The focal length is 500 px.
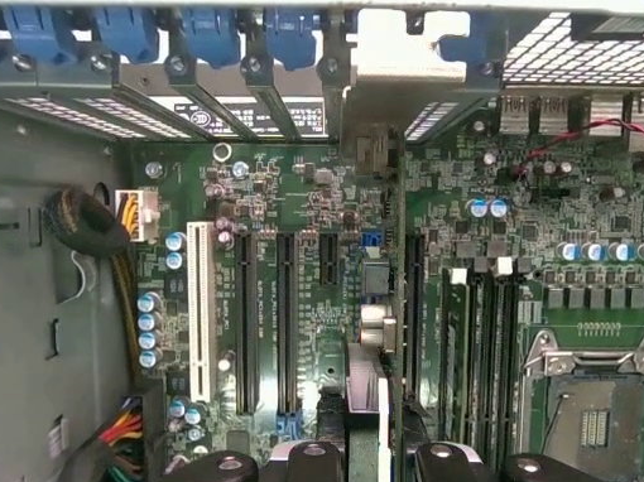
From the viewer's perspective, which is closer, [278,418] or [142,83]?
[142,83]

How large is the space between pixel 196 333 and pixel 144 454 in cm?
6.0

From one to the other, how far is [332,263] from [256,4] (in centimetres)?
15.8

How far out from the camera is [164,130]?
211 millimetres

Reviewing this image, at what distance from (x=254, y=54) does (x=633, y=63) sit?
0.133m

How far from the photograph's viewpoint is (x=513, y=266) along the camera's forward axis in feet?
0.741

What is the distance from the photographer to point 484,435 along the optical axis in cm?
24.4

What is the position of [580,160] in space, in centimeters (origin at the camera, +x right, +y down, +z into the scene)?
(12.5, -3.9, 23.6)

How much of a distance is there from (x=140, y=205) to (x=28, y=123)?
57 millimetres

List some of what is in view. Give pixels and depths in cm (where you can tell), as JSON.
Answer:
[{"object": "processor socket", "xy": [592, 403], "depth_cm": 24.1}, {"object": "motherboard", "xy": [320, 201], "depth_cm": 24.2}, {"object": "gpu", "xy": [374, 360]}, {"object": "long black slot strips", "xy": [286, 317], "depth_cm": 24.5}]

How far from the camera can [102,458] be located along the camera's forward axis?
0.200 meters

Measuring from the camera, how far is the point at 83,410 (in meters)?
0.210

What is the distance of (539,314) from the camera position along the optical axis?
9.50 inches

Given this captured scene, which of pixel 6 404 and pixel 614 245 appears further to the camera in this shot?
pixel 614 245

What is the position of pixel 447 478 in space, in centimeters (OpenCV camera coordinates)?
(2.4, 4.6, 9.3)

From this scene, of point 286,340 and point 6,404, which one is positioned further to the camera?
point 286,340

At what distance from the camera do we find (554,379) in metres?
0.241

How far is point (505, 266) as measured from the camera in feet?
0.728
